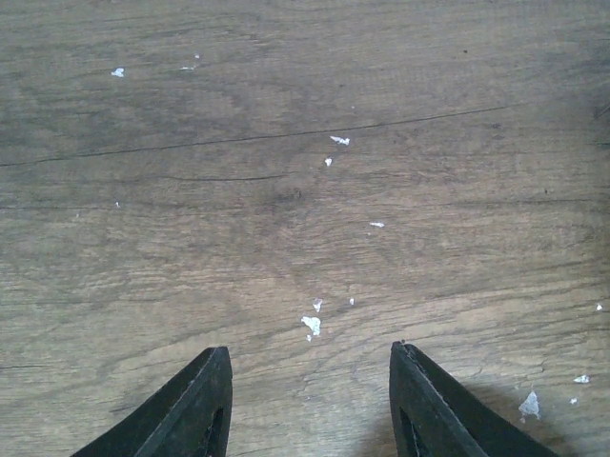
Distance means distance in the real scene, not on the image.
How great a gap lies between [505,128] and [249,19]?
0.733ft

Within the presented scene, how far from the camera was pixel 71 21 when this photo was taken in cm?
30.1

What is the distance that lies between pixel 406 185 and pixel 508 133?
92 mm

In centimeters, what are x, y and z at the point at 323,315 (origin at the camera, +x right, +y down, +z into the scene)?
(1.1, 6.0, 26.9)

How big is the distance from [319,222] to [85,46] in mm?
238

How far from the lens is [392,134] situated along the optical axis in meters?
0.29

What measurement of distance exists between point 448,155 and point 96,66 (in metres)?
0.29

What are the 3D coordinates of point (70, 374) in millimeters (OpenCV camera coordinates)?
(-169, 101, 261)

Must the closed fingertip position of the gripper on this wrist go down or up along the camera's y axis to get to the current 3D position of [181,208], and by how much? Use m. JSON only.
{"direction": "up", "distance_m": 0.052}

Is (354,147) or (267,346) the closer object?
(267,346)

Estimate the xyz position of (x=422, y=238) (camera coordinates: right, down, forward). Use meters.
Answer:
(0.084, 0.005, 0.277)

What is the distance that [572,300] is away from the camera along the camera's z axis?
27.1cm

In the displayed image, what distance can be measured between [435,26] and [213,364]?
1.057 ft

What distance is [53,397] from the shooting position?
259mm

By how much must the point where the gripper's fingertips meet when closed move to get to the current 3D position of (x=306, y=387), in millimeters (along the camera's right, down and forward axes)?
(-2, 74, 167)

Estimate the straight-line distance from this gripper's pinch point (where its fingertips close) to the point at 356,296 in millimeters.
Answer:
179

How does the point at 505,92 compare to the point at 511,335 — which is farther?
the point at 505,92

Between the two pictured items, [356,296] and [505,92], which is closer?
[356,296]

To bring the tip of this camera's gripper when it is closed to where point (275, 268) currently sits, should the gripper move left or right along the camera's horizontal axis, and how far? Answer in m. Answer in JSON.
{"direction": "left", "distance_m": 0.025}

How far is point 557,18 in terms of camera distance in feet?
1.00

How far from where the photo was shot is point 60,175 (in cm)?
28.2

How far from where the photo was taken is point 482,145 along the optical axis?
28.8 cm

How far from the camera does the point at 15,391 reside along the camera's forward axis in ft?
0.85

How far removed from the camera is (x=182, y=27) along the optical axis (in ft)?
0.99

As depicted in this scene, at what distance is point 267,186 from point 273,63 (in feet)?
0.33
